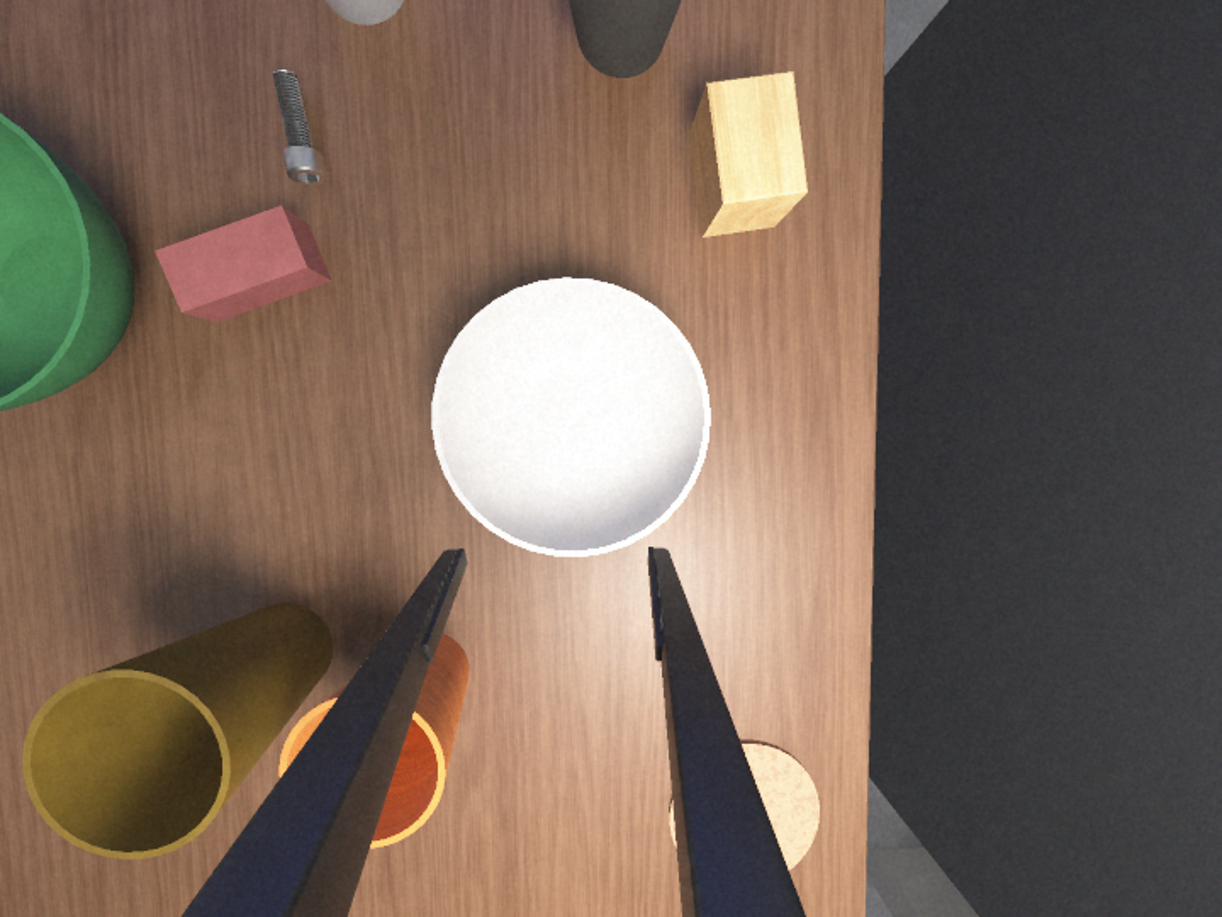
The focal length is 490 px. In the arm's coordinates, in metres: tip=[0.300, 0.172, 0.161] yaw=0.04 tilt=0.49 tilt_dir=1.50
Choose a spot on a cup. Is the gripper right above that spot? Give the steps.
Cup: at (156, 746)
Going straight down, the gripper lands at: (571, 496)
Gap right in the image ≈ -0.194 m
Gap up in the image ≈ -0.108 m
Image right, in the arm's axes = (cos(yaw), sin(yaw)) = (cos(0.04), sin(0.04)) = (0.999, 0.040)
Image up, in the arm's axes = (-sin(yaw), cos(yaw)) = (-0.040, 0.999)
Move = gap right * image right + gap up * image up = -0.194 * (0.999, 0.040) + (-0.108) * (-0.040, 0.999) = (-0.189, -0.116) m
Target = tip + move = (0.300, 0.172) + (-0.189, -0.116) = (0.111, 0.056) m
Distance to move = sqrt((-0.189)^2 + (-0.116)^2) = 0.222 m
Lined up (within 0.02 m)? 0.222 >= 0.02, so no
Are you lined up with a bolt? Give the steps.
Bolt: at (299, 135)
Going straight down, the gripper lands at: (571, 496)
Gap right in the image ≈ -0.139 m
Gap up in the image ≈ 0.194 m
Image right, in the arm's axes = (cos(yaw), sin(yaw)) = (cos(0.04), sin(0.04)) = (0.999, 0.040)
Image up, in the arm's axes = (-sin(yaw), cos(yaw)) = (-0.040, 0.999)
Move = gap right * image right + gap up * image up = -0.139 * (0.999, 0.040) + 0.194 * (-0.040, 0.999) = (-0.147, 0.188) m
Target = tip + move = (0.300, 0.172) + (-0.147, 0.188) = (0.153, 0.360) m
Distance to move = sqrt((-0.147)^2 + 0.188^2) = 0.239 m
Lined up (within 0.02 m)? 0.239 >= 0.02, so no
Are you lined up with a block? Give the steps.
Block: at (747, 153)
Going straight down, the gripper lands at: (571, 496)
Gap right in the image ≈ 0.089 m
Gap up in the image ≈ 0.172 m
Image right, in the arm's axes = (cos(yaw), sin(yaw)) = (cos(0.04), sin(0.04)) = (0.999, 0.040)
Image up, in the arm's axes = (-sin(yaw), cos(yaw)) = (-0.040, 0.999)
Move = gap right * image right + gap up * image up = 0.089 * (0.999, 0.040) + 0.172 * (-0.040, 0.999) = (0.082, 0.175) m
Target = tip + move = (0.300, 0.172) + (0.082, 0.175) = (0.382, 0.347) m
Distance to move = sqrt(0.082^2 + 0.175^2) = 0.193 m
Lined up (within 0.02 m)? 0.193 >= 0.02, so no
